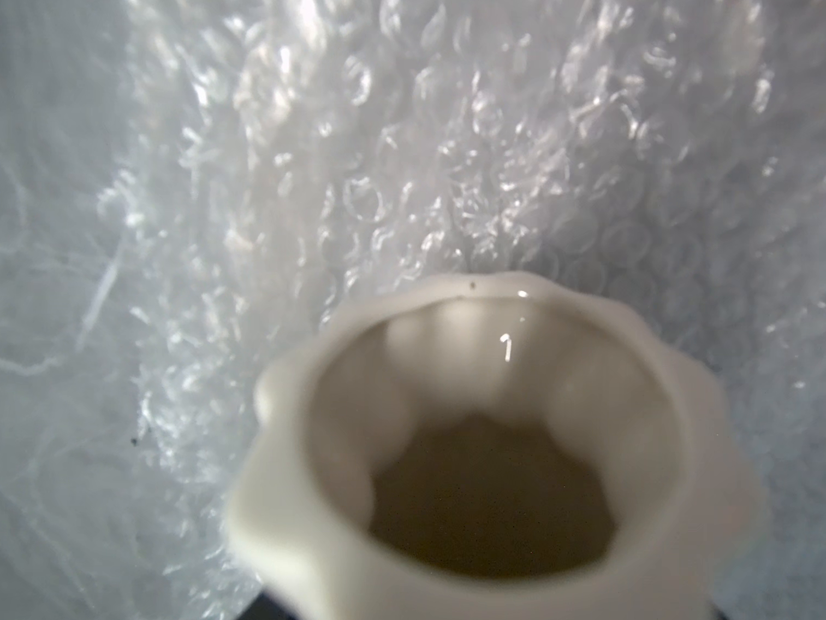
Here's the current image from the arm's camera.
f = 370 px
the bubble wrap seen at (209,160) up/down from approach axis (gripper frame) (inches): up by 3.1
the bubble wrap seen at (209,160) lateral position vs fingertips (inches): left by 2.1
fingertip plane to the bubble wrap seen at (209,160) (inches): 0.7
